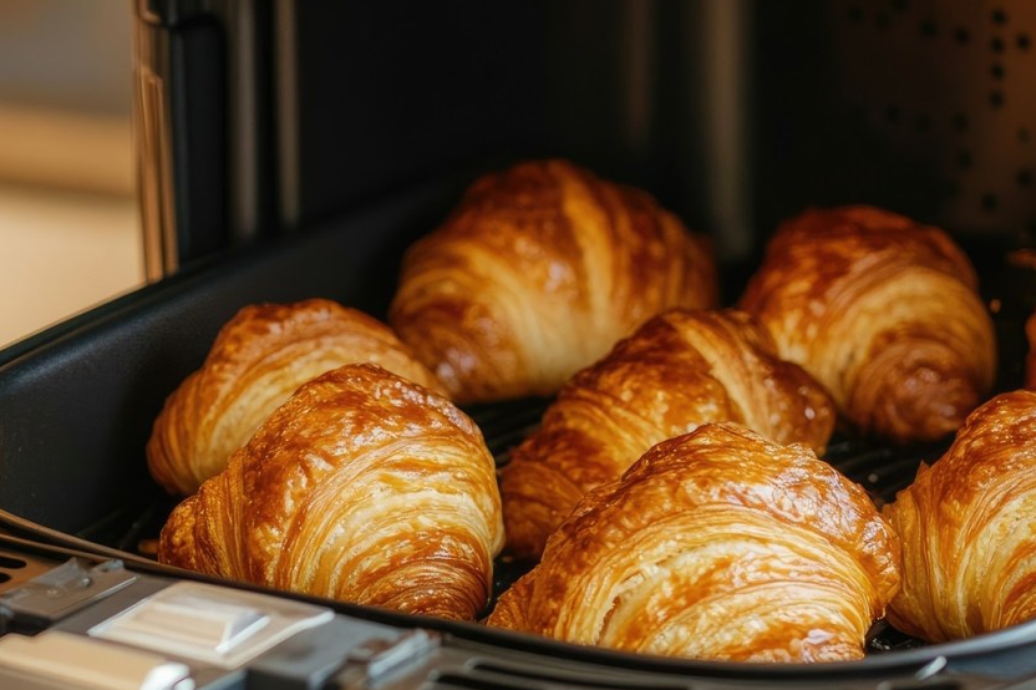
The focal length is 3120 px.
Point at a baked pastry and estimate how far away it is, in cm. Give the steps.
Location: (716, 558)
Opposite edges: (498, 599), (895, 543)
Size in the image = sqrt((895 - 498)**2 + (599 - 543)**2) = 401 px
True size ~ 8.9 cm
Distance from the camera = focal length * true size / size in the image = 3120 * 8.9 / 401 = 69.2 cm
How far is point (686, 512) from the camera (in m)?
0.691
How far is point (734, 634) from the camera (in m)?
0.669
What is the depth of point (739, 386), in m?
0.857
